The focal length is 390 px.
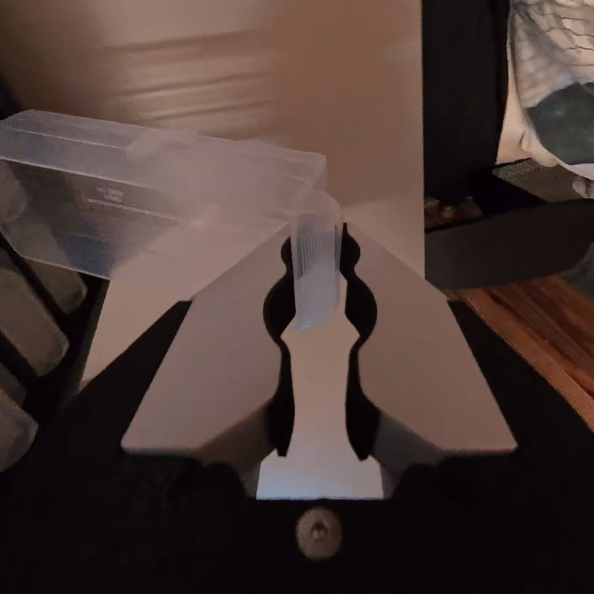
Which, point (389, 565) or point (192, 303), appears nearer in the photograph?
point (389, 565)

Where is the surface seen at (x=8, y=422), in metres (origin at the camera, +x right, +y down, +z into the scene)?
(-0.108, 0.047, 0.158)

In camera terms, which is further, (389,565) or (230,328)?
(230,328)

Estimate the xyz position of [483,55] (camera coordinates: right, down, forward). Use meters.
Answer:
(0.152, -0.196, 0.290)

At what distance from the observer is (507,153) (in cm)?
37.5

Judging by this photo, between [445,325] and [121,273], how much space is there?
0.516 ft

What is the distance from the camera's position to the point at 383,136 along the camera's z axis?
26.2cm

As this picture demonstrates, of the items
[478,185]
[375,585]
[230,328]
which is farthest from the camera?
[478,185]

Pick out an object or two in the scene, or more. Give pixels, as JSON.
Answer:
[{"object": "clear plastic drawer", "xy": [121, 192]}]

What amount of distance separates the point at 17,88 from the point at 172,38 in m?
0.085

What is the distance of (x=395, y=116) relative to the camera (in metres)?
0.255

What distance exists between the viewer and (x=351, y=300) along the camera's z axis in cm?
10.7

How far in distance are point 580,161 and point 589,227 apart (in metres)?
0.134

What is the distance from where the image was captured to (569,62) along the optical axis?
0.232 meters

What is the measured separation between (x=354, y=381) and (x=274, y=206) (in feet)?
0.232

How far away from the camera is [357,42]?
0.222 metres

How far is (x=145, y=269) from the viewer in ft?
0.612

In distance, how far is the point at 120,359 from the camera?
0.279 feet
